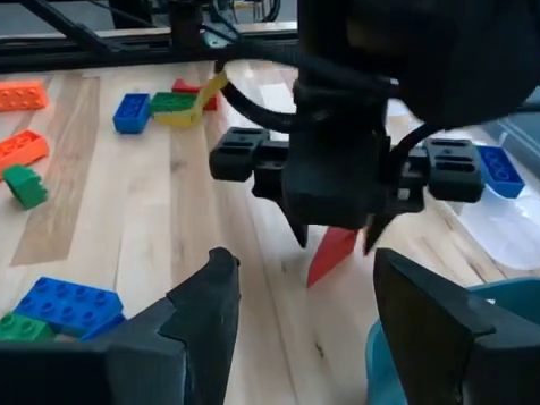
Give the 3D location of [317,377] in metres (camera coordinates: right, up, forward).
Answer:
(0.032, -0.117, 0.246)

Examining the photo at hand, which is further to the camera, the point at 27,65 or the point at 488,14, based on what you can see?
the point at 27,65

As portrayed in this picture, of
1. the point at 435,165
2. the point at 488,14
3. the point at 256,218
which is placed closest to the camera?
the point at 488,14

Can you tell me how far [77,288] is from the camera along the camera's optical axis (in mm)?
267

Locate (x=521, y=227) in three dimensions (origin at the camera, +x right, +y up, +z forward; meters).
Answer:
(0.235, -0.023, 0.344)

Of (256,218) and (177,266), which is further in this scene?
(256,218)

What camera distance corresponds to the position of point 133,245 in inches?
12.87

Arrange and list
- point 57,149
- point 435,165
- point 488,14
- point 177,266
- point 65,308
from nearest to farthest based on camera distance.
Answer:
point 488,14
point 435,165
point 65,308
point 177,266
point 57,149

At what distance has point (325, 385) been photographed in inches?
9.55

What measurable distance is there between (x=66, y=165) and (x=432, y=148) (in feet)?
1.225

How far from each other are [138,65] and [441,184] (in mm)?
547

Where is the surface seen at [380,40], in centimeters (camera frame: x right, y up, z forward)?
(4.5, 6.5, 14.9)

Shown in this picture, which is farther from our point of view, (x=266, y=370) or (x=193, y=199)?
(x=193, y=199)

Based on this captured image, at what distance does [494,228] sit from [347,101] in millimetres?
232

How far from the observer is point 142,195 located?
1.231 ft

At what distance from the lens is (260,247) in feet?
1.079

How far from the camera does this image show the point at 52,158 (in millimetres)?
419

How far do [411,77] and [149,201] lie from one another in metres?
0.290

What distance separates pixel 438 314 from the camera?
7.1 cm

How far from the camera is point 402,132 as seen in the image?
47.4 centimetres

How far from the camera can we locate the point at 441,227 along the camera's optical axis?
35.1 cm

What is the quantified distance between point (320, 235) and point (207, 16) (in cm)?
50.1

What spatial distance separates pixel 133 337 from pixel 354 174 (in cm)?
14.8
